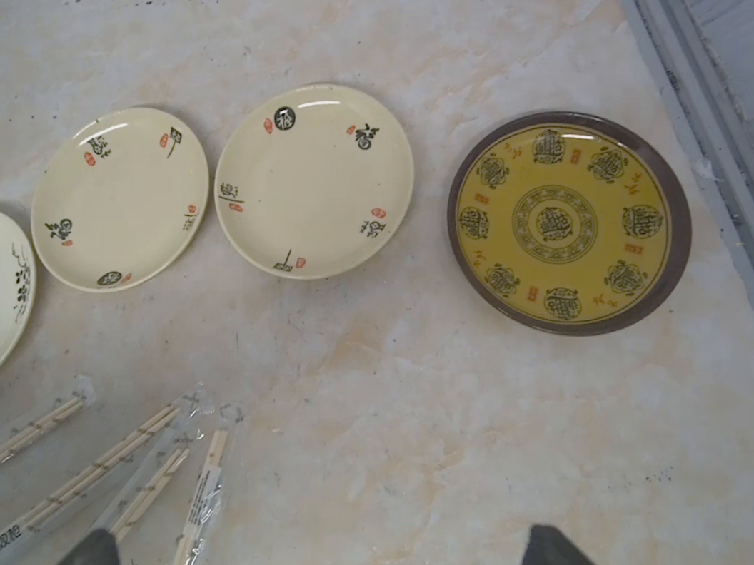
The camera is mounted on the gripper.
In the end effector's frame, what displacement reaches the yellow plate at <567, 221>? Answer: Right 16.0 cm, then down 3.1 cm, then forward 23.9 cm
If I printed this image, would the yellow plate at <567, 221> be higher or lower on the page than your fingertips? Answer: Higher
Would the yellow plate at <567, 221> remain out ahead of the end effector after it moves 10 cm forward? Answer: Yes
